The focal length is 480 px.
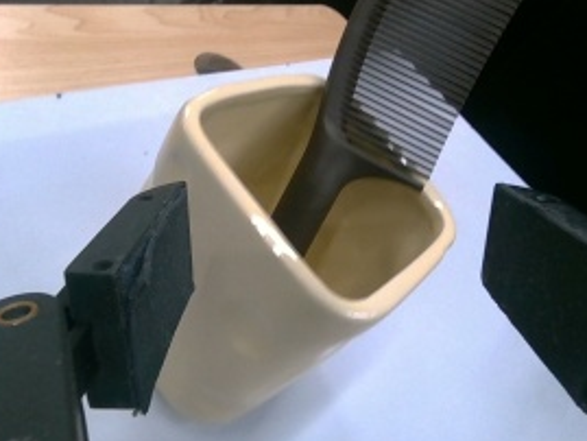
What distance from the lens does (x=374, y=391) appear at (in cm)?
25.1

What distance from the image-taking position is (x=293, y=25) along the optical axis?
499 mm

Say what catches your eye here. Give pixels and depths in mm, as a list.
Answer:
- cup [286, 276]: 121 mm
- comb [396, 68]: 158 mm

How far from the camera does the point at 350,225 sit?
196 millimetres

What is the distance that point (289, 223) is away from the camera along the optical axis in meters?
0.184

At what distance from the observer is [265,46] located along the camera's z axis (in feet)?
1.458

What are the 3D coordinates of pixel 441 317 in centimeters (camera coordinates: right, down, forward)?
(9.7, 6.4, 31.2)

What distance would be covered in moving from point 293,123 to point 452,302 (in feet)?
0.661

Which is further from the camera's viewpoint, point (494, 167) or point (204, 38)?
point (494, 167)

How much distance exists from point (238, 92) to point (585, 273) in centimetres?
11.2

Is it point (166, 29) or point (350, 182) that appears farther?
point (166, 29)

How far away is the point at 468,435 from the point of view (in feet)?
0.869

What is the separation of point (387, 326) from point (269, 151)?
0.144 metres

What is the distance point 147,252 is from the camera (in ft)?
0.257

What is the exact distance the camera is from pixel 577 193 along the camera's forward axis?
108.0 cm

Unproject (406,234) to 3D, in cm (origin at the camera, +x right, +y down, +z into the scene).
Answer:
(4.2, 0.5, 17.8)

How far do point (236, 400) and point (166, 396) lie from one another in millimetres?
39
